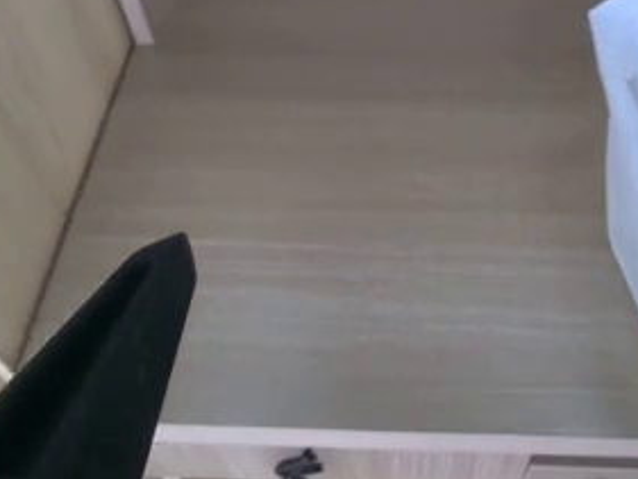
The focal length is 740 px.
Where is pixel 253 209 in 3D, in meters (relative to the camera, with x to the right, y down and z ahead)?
(-0.045, -0.019, 0.538)

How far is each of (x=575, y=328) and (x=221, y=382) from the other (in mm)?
221

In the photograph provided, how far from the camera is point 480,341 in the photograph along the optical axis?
46.1 centimetres

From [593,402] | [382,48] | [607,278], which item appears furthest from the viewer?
[382,48]

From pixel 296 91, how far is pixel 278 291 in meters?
0.185

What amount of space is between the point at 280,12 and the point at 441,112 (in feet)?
0.583

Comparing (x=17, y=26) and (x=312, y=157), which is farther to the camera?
(x=312, y=157)

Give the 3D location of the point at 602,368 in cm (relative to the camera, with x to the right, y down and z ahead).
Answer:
(17.2, 7.9, 44.3)

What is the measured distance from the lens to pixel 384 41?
0.635 metres

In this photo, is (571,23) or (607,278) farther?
(571,23)

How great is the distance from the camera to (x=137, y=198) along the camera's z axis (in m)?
0.552

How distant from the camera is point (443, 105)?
1.922 feet

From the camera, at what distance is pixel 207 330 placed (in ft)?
1.584

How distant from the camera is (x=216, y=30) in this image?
65.6 cm

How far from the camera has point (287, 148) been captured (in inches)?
22.45

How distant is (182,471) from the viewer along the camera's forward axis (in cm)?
56.0

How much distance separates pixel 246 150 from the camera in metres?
0.571

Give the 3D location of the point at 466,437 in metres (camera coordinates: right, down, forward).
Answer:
(0.085, 0.115, 0.426)

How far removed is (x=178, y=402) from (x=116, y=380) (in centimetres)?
36.7

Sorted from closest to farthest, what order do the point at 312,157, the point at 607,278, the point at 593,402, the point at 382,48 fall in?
1. the point at 593,402
2. the point at 607,278
3. the point at 312,157
4. the point at 382,48

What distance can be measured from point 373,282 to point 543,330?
113 mm

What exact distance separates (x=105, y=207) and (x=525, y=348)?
303 millimetres

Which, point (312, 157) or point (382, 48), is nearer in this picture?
point (312, 157)
